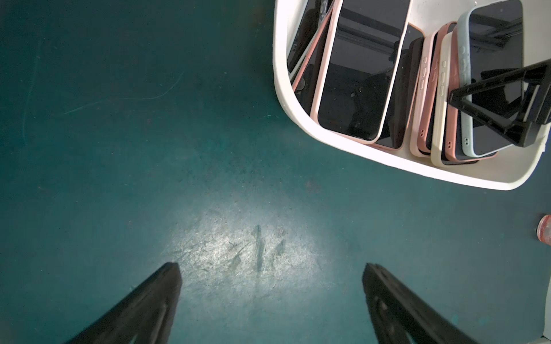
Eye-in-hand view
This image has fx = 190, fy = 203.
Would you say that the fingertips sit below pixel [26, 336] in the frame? No.
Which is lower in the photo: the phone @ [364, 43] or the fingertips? In the photo, the fingertips appear lower than the phone @ [364, 43].
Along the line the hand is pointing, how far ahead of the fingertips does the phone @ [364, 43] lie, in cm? 14.0 centimeters in the pointing direction.
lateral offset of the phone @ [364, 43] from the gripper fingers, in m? 0.083 meters right.
